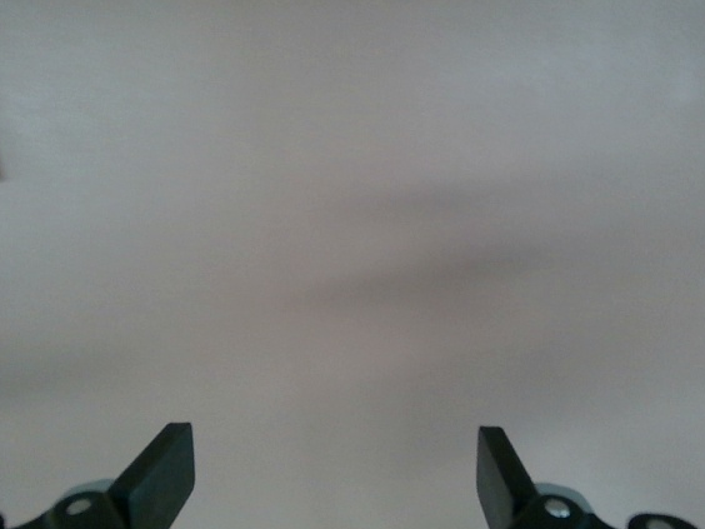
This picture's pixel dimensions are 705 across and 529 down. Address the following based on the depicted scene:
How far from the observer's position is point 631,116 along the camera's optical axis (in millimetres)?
526

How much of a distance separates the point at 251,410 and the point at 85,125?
324mm

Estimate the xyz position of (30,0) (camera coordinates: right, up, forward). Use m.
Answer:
(-0.271, 0.222, 0.414)

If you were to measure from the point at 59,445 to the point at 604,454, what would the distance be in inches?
25.42

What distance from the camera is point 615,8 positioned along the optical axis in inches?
19.54

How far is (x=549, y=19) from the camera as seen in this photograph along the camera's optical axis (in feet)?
1.600

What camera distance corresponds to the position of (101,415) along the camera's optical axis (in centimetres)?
50.2

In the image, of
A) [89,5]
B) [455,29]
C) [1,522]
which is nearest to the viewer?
[1,522]

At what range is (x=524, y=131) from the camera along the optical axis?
20.07 inches

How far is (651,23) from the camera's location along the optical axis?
19.94 inches

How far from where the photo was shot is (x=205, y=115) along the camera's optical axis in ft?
1.494

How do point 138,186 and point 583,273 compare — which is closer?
point 138,186

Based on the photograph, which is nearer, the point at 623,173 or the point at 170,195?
the point at 170,195

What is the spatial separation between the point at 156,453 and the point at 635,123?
1.918 feet

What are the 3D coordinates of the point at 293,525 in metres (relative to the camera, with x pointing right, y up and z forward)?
(-0.069, -0.305, 0.568)

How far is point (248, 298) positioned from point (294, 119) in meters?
0.184

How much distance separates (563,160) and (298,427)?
0.417 metres

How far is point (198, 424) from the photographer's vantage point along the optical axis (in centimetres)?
52.1

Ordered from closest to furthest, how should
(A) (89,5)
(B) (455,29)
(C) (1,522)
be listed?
(C) (1,522) → (A) (89,5) → (B) (455,29)

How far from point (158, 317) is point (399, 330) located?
0.251 m

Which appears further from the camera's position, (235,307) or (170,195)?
(235,307)

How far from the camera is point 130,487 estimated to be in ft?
0.382

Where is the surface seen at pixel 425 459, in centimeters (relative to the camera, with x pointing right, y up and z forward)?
(8.8, -23.4, 57.9)
